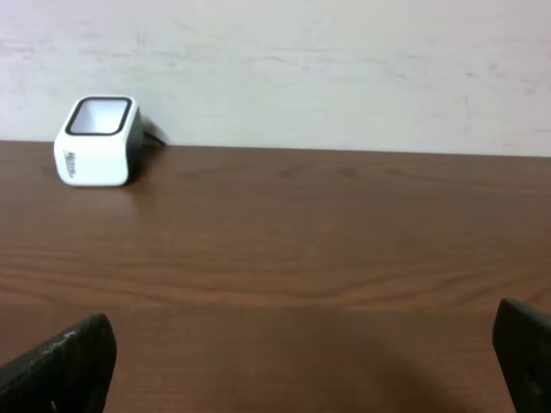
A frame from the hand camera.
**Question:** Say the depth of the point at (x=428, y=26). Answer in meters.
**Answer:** 0.504 meters

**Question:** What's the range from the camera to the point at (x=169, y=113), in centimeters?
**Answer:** 58.2 centimeters

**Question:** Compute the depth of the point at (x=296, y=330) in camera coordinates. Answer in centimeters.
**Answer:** 29.9 centimeters

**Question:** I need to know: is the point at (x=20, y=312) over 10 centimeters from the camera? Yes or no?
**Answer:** yes

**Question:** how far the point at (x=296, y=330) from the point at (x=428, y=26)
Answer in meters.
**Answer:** 0.451 meters

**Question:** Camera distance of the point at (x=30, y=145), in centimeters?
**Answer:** 61.2 centimeters

